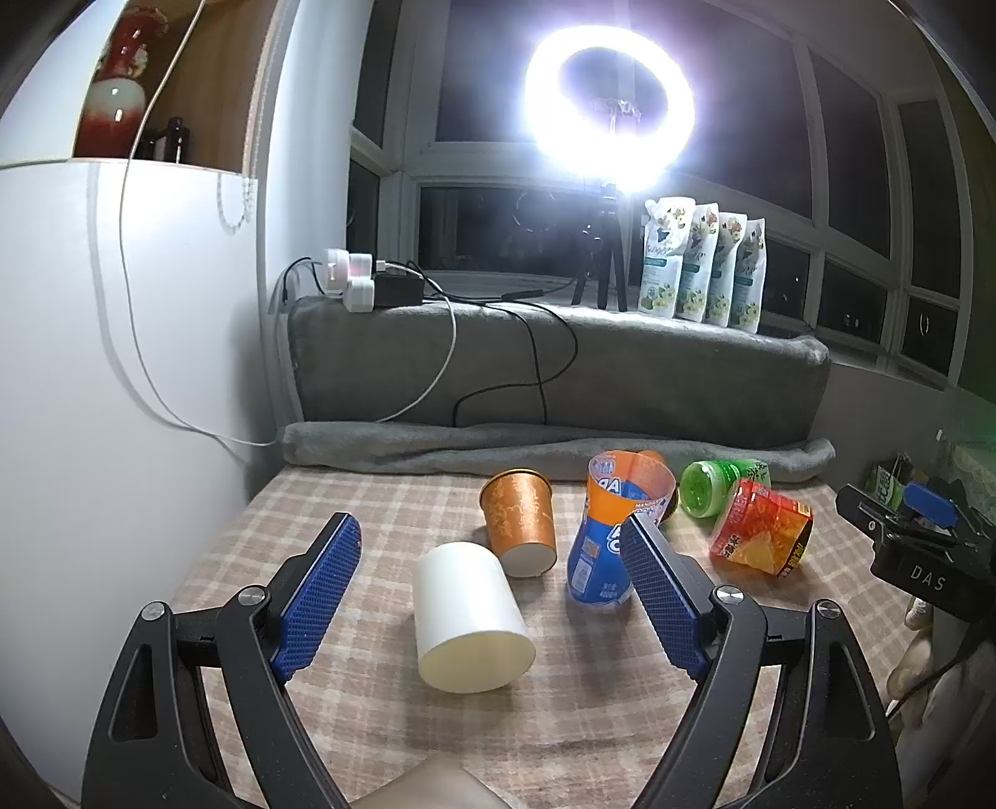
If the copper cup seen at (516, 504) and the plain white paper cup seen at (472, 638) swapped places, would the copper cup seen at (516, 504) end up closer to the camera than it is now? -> yes
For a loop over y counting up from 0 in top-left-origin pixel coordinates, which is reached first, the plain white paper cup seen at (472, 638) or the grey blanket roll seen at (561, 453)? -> the grey blanket roll
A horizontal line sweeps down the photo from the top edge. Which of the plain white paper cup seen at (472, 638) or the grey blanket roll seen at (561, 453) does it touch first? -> the grey blanket roll
